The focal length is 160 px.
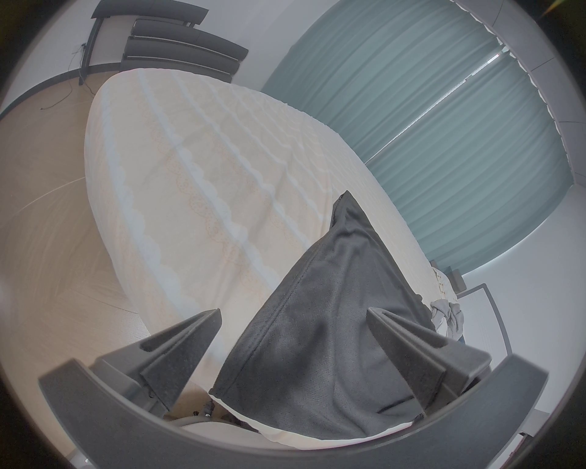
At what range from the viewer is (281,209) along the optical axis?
0.695 feet

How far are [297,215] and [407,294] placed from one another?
0.367 meters

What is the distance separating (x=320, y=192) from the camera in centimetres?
30.9

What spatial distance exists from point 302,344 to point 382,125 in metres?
1.800

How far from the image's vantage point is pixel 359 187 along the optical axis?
558mm

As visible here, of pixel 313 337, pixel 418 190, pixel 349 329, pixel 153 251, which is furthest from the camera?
pixel 418 190

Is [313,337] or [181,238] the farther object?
[313,337]

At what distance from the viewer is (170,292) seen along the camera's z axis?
0.098 meters

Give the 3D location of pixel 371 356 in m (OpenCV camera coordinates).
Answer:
(0.111, 0.171, 0.174)

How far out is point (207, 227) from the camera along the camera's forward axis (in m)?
0.135

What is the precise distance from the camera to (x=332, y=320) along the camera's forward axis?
16.2 centimetres

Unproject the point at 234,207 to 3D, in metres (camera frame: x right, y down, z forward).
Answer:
(-0.062, -0.029, 0.163)

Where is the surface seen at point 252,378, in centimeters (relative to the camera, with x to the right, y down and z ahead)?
(-3.1, 11.0, 9.3)

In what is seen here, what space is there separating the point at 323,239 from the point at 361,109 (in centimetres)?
173.6

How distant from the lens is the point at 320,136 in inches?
24.67

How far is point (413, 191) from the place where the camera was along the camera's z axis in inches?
51.14

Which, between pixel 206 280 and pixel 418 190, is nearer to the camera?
pixel 206 280

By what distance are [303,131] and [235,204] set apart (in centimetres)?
46.0

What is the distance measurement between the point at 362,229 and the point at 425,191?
1.510 m

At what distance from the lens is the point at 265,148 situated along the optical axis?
0.880 ft

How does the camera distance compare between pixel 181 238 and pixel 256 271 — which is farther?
pixel 256 271

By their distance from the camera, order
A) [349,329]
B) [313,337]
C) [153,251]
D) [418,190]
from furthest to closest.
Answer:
[418,190] > [349,329] > [313,337] > [153,251]

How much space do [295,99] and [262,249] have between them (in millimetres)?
2103
